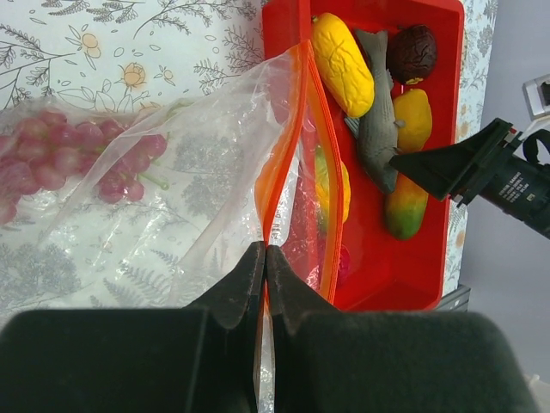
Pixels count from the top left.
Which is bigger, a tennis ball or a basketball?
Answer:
A basketball.
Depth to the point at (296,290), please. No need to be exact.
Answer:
It's 89 mm away.
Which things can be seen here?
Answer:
Clear bag, grapes, bin, toy food, two grippers, floral cloth.
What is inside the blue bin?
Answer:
The bin is red; it holds toy food.
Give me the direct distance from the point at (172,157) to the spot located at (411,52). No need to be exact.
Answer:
It's about 330 mm.
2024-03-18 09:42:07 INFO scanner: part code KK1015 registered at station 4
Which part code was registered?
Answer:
KK1015
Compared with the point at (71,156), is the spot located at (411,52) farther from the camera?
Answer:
yes
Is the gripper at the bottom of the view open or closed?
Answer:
Closed, pinching the bag's edge.
